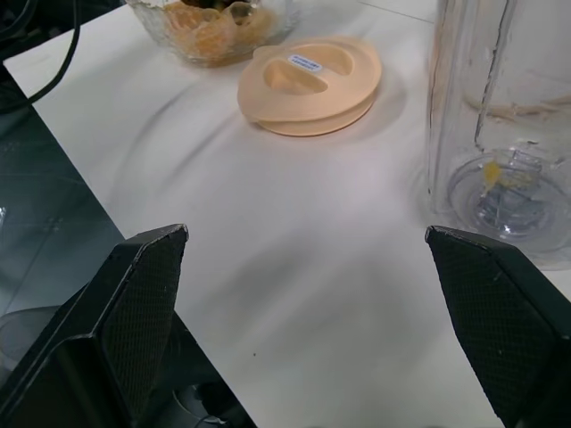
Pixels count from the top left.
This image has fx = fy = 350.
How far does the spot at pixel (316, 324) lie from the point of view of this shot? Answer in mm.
194 mm
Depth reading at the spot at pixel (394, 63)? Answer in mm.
325 mm
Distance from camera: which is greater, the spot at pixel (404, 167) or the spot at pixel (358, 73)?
The spot at pixel (358, 73)
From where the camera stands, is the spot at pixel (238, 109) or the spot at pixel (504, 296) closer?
The spot at pixel (504, 296)
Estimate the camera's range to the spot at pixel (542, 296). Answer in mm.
62 mm
